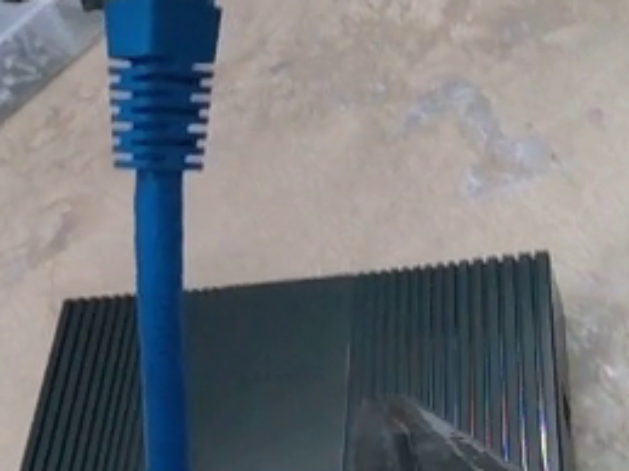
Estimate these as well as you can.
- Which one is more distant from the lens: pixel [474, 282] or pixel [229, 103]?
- pixel [229, 103]
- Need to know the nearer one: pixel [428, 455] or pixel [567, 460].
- pixel [428, 455]
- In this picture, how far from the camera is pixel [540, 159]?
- 32.6 cm
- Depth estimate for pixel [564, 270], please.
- 30.0 cm
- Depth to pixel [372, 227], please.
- 32.8 cm
